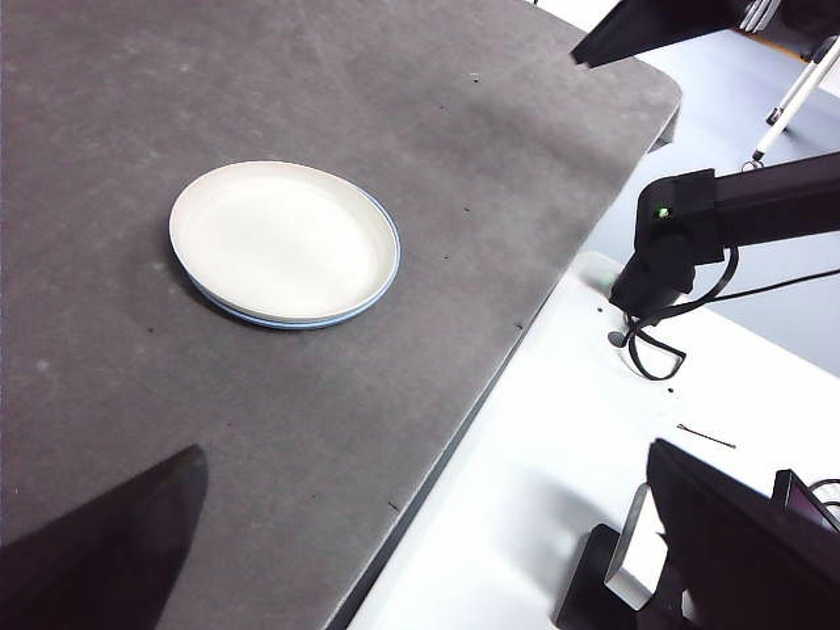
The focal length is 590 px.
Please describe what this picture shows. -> The picture shows a pale plate with a blue rim on a dark grey tabletop, with black robotic equipment and a cable over a white surface to the right.
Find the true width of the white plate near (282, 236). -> 8.1 in
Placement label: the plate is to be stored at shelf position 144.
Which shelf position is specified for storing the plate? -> Shelf position 144.
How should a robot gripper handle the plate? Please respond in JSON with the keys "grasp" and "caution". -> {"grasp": "Grip the rim gently from one side", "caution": "Keep it level and avoid excessive force, as it may be breakable"}
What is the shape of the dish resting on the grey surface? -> The dish is round.
